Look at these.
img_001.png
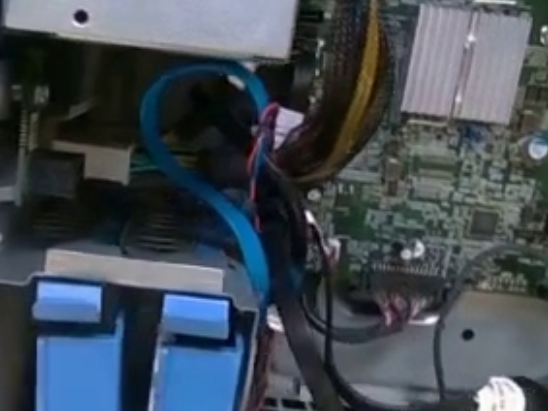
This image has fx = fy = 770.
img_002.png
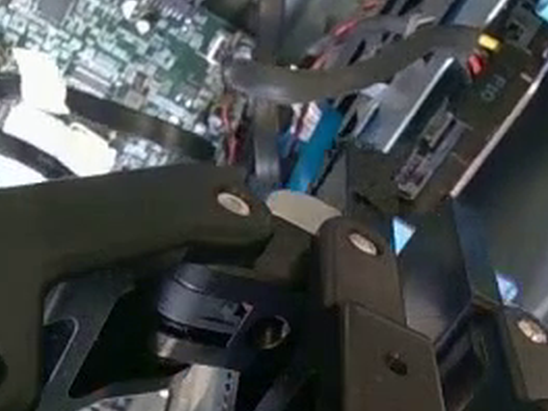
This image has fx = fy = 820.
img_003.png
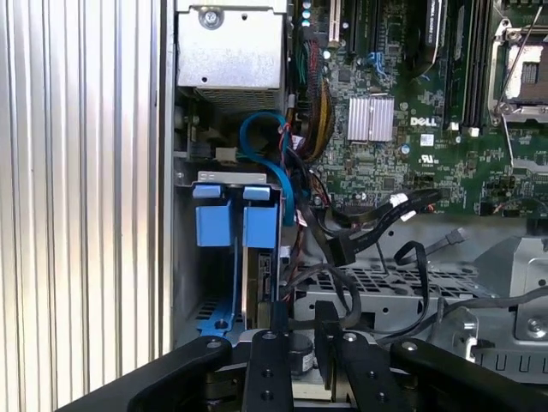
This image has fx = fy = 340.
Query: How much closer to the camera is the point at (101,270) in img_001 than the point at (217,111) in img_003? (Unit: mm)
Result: 75 millimeters
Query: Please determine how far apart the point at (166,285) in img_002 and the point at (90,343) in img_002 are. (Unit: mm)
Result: 13 millimeters
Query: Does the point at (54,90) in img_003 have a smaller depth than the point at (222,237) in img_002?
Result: No
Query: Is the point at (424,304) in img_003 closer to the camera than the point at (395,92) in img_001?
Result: Yes
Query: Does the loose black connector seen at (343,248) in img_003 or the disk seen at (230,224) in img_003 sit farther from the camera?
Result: The disk
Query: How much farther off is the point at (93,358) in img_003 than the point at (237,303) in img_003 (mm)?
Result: 130 millimeters
